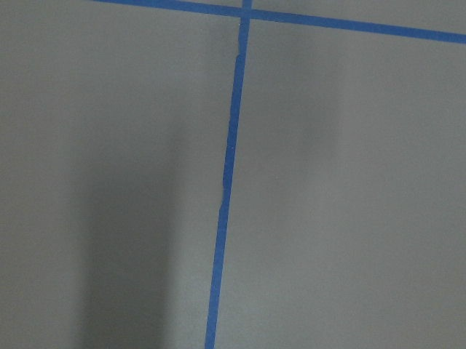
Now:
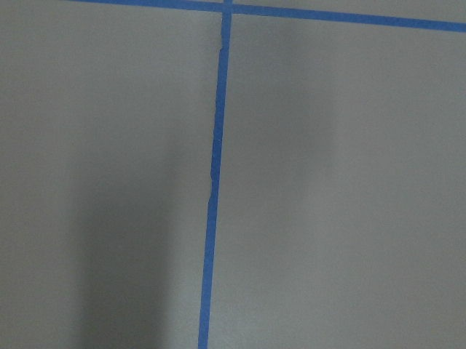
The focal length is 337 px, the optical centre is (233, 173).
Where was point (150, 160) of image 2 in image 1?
[163, 165]
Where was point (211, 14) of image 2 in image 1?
[229, 19]
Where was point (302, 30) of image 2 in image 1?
[320, 39]
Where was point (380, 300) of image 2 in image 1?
[384, 311]
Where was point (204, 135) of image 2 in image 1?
[218, 142]
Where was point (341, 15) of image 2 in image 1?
[361, 25]
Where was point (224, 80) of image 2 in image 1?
[240, 87]
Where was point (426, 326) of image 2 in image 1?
[427, 337]
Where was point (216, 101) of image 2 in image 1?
[231, 108]
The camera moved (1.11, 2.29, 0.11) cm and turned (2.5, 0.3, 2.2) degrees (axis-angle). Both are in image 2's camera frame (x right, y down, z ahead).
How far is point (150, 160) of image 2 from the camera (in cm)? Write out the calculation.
In image 1: (163, 165)
Lens distortion: small
Corrected for the turn = (163, 165) rotated by (-2.5, -0.3, -2.2) degrees = (161, 182)
Disparity in y = 182 - 160 = 22 px
Pixels from centre = 182 - 173 = 9 px
Depth = (focal length · move down - pixels from centre · move ahead) / disparity = (337 · 2.29 - 9 · 0.11) / 22 = (771.73 - 0.99) / 22 = 770.74 / 22 = 35.0 cm
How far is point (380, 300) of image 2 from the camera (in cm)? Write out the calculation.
In image 1: (384, 311)
Lens distortion: small
Corrected for the turn = (384, 311) rotated by (-2.5, -0.3, -2.2) degrees = (390, 322)
Disparity in y = 322 - 300 = 22 px
Pixels from centre = 322 - 173 = 149 px
Depth = (focal length · move down - pixels from centre · move ahead) / disparity = (337 · 2.29 - 149 · 0.11) / 22 = (771.73 - 16.39) / 22 = 755.34 / 22 = 34.3 cm
